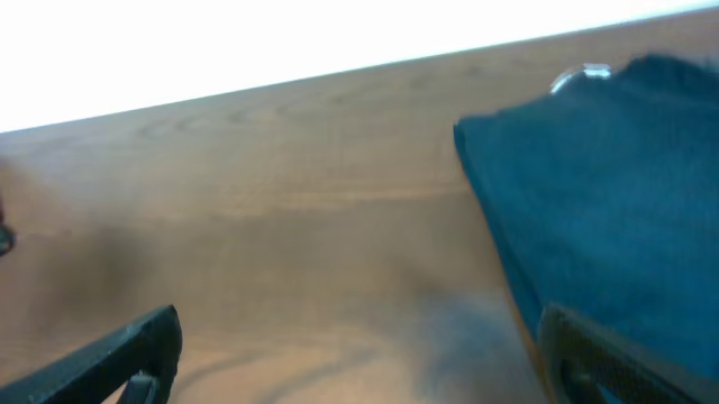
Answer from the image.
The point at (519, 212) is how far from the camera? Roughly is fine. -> 34cm from the camera.
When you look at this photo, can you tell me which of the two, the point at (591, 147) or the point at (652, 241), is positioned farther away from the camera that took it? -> It's the point at (591, 147).
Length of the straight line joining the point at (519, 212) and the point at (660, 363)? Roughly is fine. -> Around 30cm.
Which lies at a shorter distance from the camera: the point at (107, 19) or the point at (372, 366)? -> The nearer one is the point at (372, 366).
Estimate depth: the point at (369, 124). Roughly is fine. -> I'd estimate 55cm.
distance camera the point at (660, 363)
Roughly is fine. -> Somewhere near 6cm.
